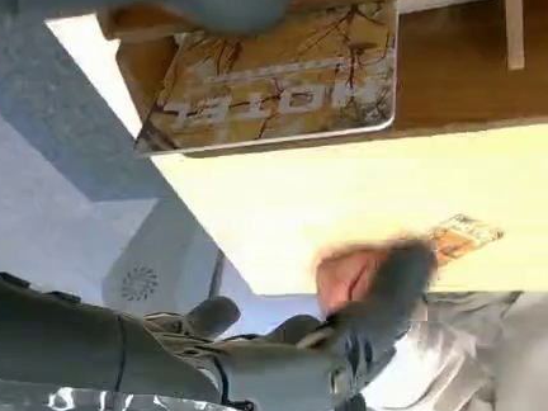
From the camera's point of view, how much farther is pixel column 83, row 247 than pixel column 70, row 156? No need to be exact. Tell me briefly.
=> Close to 634 millimetres.
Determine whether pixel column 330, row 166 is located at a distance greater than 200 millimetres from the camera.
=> Yes
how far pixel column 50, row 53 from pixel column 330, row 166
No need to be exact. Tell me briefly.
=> About 1236 millimetres apart.
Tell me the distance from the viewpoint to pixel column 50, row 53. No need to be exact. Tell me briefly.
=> It's 1410 millimetres away.
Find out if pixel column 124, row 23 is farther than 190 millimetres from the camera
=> No
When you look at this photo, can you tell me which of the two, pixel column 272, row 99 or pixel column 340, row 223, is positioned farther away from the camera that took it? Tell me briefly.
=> Probably pixel column 340, row 223.
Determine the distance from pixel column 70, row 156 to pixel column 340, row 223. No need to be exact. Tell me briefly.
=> approx 1536 millimetres
